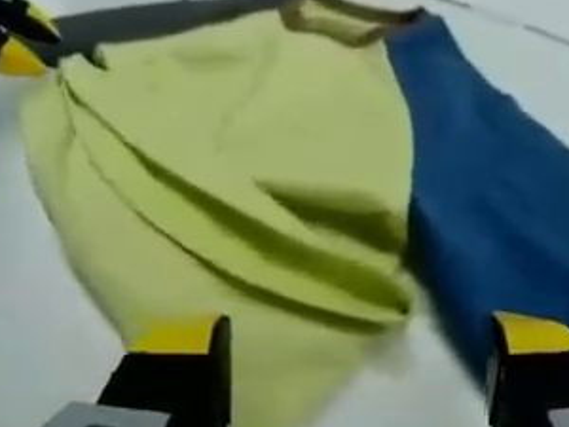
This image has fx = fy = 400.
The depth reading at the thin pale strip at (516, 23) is 279 millimetres.
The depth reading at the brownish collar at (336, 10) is 311 millimetres.
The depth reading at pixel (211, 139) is 217 millimetres.
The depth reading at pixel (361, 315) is 137 millimetres.
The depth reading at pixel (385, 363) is 144 millimetres.
